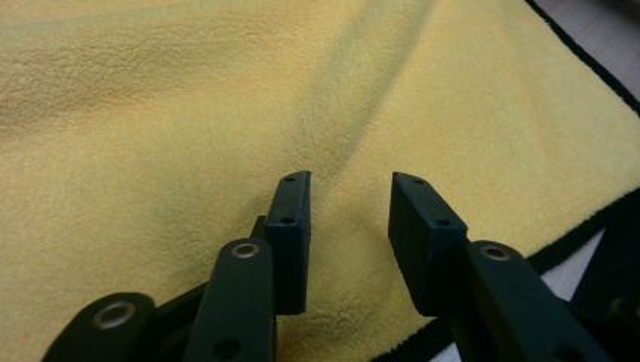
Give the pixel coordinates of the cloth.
x=187, y=113
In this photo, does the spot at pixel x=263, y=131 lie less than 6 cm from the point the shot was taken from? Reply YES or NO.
NO
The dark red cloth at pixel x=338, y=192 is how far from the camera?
Dark red cloth not visible
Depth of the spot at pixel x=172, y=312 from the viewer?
6.2 cm
